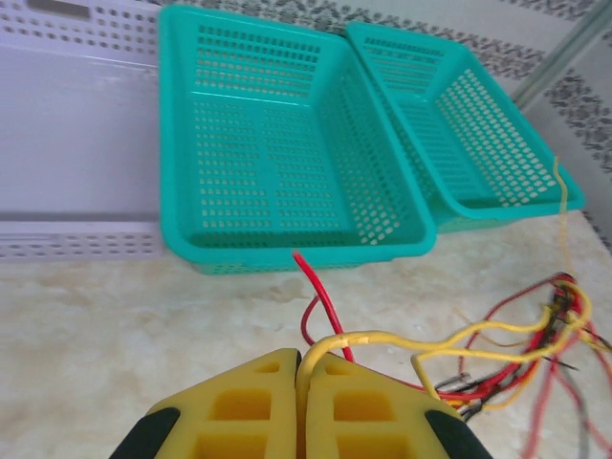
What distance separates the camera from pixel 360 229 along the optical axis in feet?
1.51

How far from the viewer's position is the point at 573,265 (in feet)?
1.93

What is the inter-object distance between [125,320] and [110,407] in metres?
0.07

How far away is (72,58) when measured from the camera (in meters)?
0.49

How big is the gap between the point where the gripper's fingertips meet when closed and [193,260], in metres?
0.21

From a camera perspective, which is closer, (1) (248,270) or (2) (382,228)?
(1) (248,270)

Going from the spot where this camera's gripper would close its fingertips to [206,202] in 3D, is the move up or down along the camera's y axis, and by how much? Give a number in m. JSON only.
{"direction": "up", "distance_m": 0.069}

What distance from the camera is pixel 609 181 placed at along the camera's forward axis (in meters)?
0.70

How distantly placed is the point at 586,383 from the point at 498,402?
0.15 m

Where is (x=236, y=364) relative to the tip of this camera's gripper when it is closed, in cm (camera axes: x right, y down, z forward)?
(-6.0, 9.0, 26.0)

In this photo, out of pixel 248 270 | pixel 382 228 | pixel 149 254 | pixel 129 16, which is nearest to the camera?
pixel 149 254

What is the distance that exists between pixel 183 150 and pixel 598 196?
0.77 meters

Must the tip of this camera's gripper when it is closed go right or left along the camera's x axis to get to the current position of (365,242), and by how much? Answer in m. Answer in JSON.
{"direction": "right", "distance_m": 0.078}

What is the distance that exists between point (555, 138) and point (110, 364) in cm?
90.4

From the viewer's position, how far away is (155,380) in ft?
1.07

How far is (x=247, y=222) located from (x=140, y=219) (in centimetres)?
11.6

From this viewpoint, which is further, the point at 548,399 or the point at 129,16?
the point at 129,16

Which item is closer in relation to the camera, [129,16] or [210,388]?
[210,388]

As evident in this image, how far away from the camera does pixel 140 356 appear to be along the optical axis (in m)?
0.33

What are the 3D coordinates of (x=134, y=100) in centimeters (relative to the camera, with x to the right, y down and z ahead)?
(-21.4, -17.0, 48.3)

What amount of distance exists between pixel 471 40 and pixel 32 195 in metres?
0.75

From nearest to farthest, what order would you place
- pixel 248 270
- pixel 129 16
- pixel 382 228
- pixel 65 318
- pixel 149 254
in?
pixel 65 318
pixel 149 254
pixel 248 270
pixel 382 228
pixel 129 16

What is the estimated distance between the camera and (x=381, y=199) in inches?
17.16

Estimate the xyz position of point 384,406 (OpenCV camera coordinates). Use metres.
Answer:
(0.016, 0.032, 0.069)

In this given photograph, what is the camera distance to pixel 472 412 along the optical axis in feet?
1.31

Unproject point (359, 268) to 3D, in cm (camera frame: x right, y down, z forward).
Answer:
(7.2, 4.3, 45.6)

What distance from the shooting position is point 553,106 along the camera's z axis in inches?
31.25
